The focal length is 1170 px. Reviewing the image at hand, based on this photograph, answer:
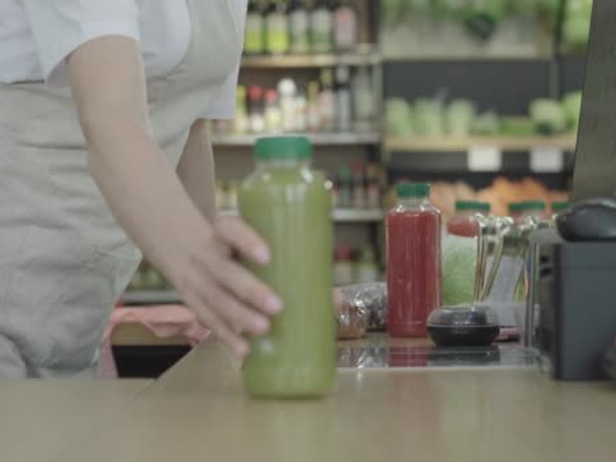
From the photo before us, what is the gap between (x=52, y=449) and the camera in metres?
0.81

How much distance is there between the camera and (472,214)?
2.21 m

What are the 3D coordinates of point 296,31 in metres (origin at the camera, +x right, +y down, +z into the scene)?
(-0.05, -0.92, 5.42)

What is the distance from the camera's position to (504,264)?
6.42 ft

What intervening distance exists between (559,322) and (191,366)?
1.32 feet

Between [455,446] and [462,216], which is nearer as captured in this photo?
[455,446]

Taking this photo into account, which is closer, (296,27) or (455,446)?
(455,446)

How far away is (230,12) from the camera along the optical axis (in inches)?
64.7

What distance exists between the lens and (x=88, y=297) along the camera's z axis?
1.82 m

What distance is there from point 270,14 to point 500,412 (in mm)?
4674

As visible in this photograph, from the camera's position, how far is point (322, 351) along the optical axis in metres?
0.95

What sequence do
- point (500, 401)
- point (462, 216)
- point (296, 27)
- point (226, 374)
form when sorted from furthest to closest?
point (296, 27)
point (462, 216)
point (226, 374)
point (500, 401)

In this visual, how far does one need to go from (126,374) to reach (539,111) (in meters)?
3.41

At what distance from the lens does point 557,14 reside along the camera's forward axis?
5583 millimetres

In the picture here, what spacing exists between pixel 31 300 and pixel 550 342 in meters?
0.90

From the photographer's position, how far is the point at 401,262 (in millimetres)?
1757

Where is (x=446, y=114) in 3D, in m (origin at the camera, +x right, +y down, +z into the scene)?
(0.66, -0.56, 5.63)

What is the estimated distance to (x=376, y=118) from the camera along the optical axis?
5586 mm

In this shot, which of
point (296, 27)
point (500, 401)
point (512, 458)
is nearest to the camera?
point (512, 458)

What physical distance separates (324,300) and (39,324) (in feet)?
2.99

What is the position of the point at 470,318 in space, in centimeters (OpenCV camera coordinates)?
(20, 11, 147)

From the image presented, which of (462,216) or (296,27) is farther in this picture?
(296,27)

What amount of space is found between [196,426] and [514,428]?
0.23 metres
